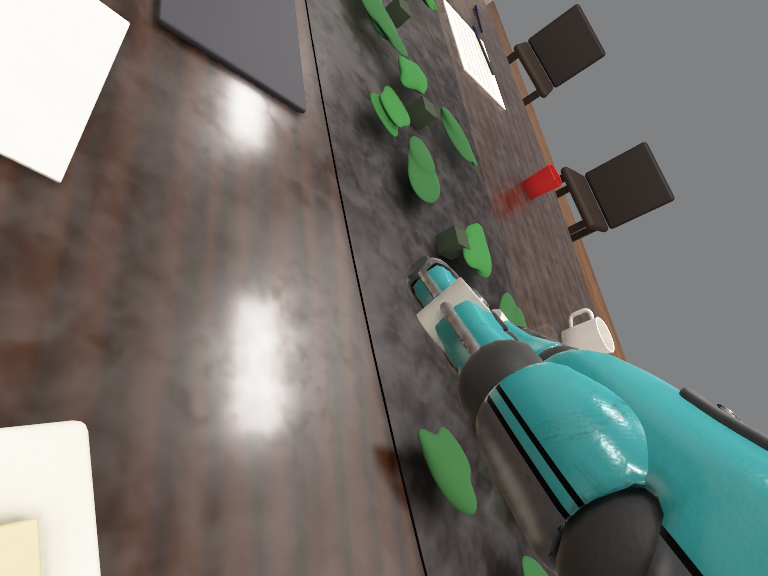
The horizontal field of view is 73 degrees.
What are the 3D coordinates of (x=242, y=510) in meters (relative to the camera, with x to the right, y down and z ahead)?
(-0.129, 0.203, 0.477)

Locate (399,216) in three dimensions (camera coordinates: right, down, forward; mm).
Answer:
(27, -126, 916)

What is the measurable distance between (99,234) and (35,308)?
9.4cm

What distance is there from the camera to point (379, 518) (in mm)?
600

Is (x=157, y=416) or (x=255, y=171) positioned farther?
(x=255, y=171)

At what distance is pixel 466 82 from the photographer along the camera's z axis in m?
1.578

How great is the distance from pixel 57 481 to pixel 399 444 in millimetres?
447

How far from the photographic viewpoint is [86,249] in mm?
464

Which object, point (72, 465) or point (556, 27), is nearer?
point (72, 465)

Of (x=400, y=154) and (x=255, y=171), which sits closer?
(x=255, y=171)

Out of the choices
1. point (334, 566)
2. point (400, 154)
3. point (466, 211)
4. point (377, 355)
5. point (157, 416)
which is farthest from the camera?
point (466, 211)

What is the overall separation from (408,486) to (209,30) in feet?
2.151

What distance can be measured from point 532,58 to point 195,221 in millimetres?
4230

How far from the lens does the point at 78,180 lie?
485mm

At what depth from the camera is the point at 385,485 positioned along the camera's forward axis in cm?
62.9

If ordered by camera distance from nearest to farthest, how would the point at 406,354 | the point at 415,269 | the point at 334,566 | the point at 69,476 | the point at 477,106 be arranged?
the point at 415,269
the point at 69,476
the point at 334,566
the point at 406,354
the point at 477,106

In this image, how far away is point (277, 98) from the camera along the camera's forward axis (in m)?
0.783

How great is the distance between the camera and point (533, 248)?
4.675ft

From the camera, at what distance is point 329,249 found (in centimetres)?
73.2

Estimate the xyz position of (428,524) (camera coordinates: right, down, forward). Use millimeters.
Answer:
(56, 296, 653)

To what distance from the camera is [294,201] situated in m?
0.716

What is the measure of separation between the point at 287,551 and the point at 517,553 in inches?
16.86

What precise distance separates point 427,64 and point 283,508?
1184mm
